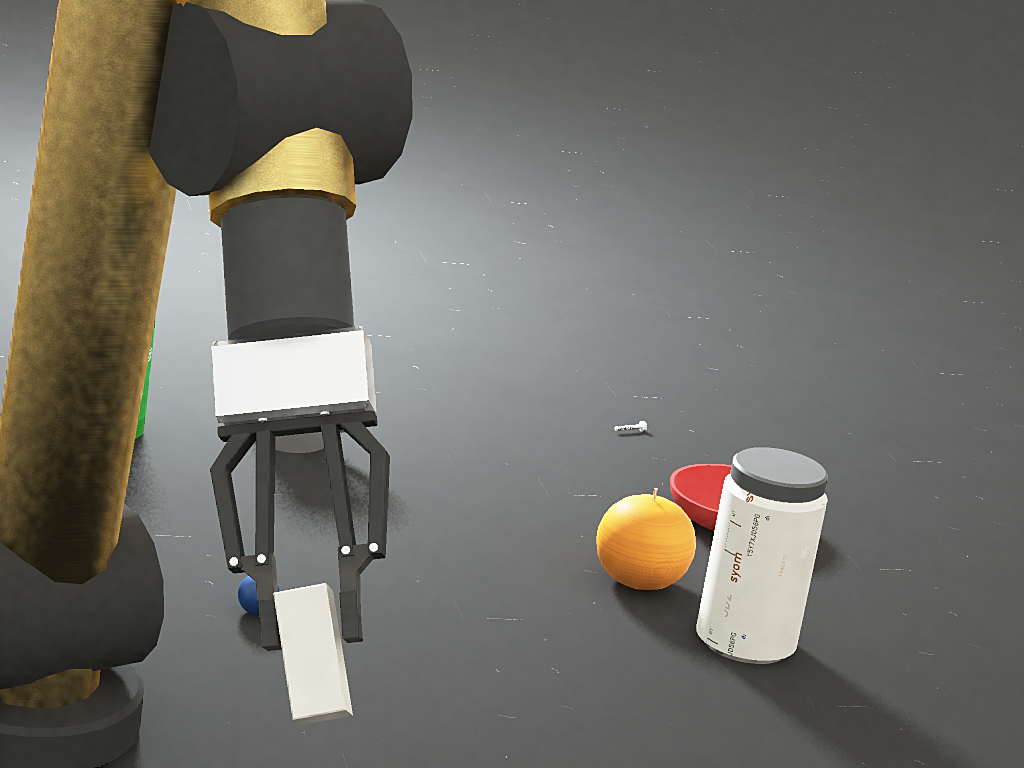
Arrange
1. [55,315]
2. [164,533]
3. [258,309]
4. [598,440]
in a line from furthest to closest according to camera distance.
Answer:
[598,440] > [164,533] > [55,315] > [258,309]

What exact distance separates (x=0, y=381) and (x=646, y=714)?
70.4 cm

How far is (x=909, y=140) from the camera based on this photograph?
3446 mm

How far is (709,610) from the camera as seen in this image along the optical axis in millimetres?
1851

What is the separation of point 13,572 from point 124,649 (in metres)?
0.097

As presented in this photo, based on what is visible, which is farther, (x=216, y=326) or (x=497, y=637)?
(x=216, y=326)

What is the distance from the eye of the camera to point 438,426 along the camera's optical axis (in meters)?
2.198

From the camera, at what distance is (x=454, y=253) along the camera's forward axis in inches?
105.08

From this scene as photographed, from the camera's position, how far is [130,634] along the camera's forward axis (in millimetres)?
1567

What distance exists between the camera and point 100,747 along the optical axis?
1.563 m

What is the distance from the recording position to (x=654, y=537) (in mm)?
1903

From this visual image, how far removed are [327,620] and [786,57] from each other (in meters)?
2.634

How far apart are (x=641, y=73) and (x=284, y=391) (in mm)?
2298

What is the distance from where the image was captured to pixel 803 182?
315.4cm

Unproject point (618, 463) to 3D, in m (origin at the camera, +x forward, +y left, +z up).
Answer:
(2.180, -0.093, -0.069)

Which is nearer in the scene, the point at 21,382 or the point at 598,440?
the point at 21,382

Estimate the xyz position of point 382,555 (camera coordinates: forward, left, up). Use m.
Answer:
(1.344, 0.070, -0.092)
